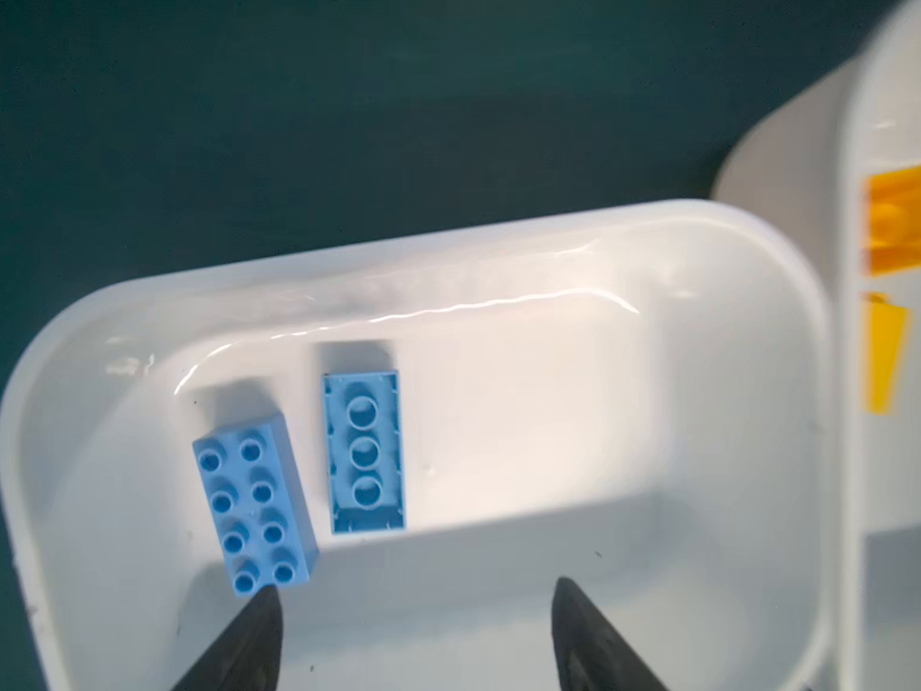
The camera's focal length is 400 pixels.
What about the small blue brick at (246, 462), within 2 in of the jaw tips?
no

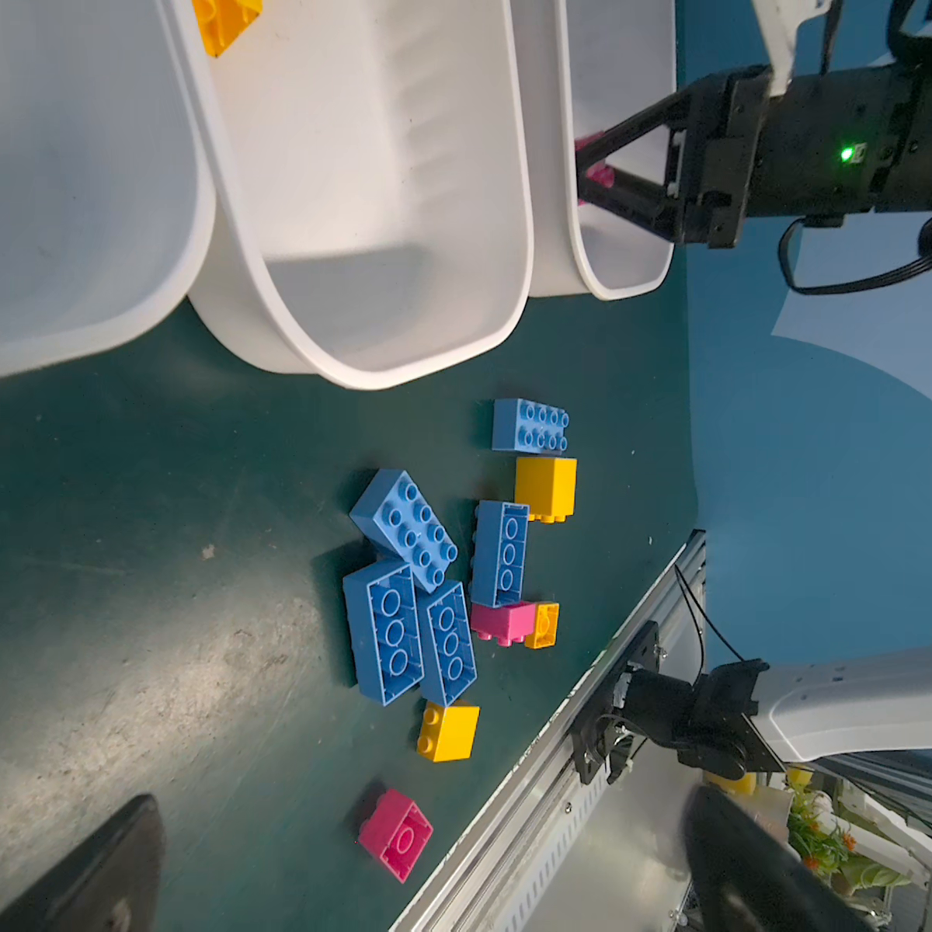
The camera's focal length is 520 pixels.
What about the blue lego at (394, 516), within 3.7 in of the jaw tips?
no

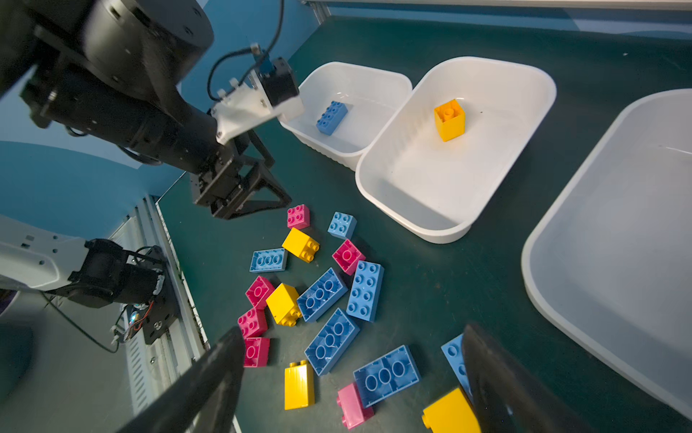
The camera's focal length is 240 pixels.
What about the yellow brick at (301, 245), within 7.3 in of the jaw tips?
no

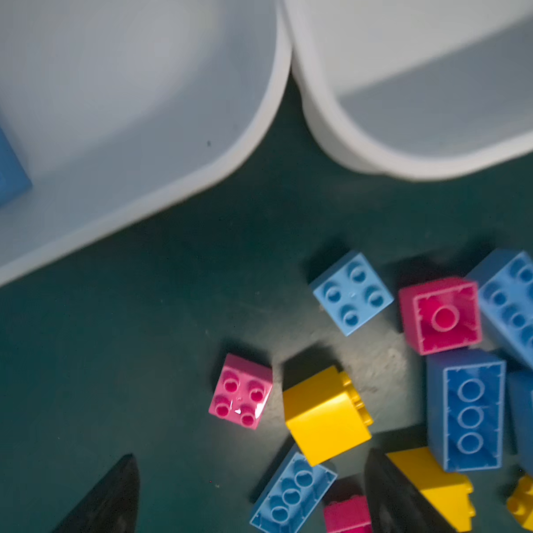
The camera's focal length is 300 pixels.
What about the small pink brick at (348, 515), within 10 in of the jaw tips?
yes

